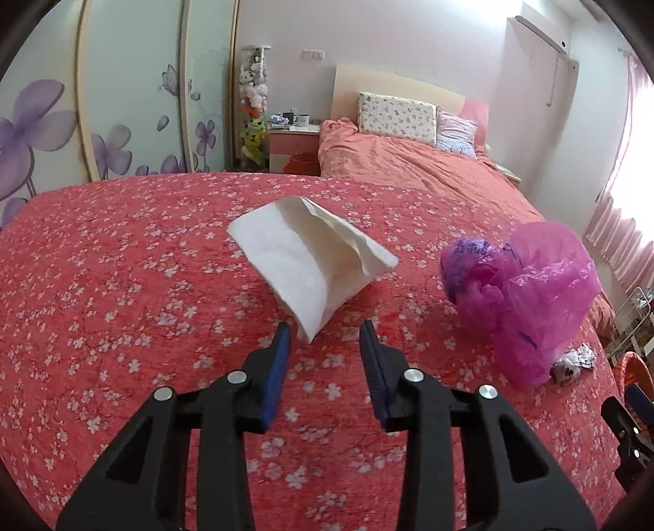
Can you tell how far the spot at (268, 182) is from the camera, in cm? Answer: Approx. 33.3 cm
Can you tell how far the spot at (441, 234) is from the camera, in cm? Answer: Approx. 28.2 cm
Can you tell how far the spot at (248, 308) is from the camera, in cm? Answer: Approx. 17.5 cm
